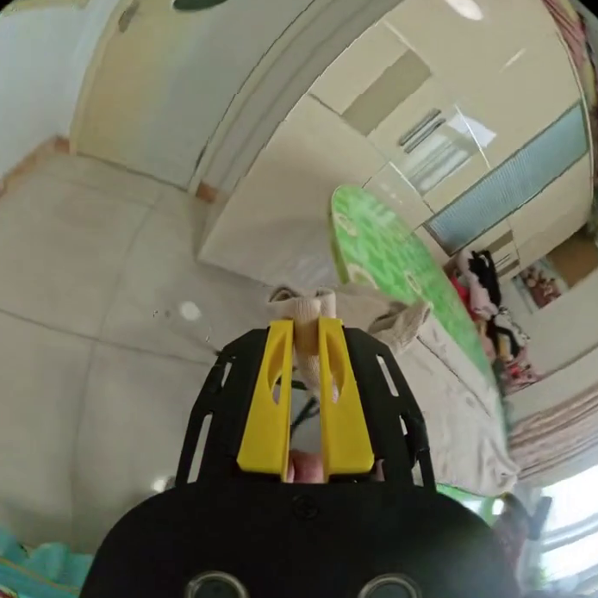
Between the spot at pixel (x=127, y=402) and the spot at pixel (x=482, y=157), which is nearer the lens?
=> the spot at pixel (x=127, y=402)
Give the depth of the spot at pixel (x=128, y=177) relative to the camera. Report lengths in millimetres. A rough figure will do. Say it as you would aloud.
=> one thousand three hundred sixteen millimetres
Determine whether the spot at pixel (x=499, y=246) is positioned at a distance of less than 990 millimetres from the camera. True or false?
=> false
depth of the spot at pixel (x=217, y=177)
Report lengths in millimetres. A rough figure will do. Say it as you would aloud.
=> one thousand five hundred seven millimetres
Depth of the spot at pixel (x=153, y=264) from the viewer? Report lengths in millimetres. A rough figure will do. Say it as you would aloud.
=> one thousand ninety-three millimetres
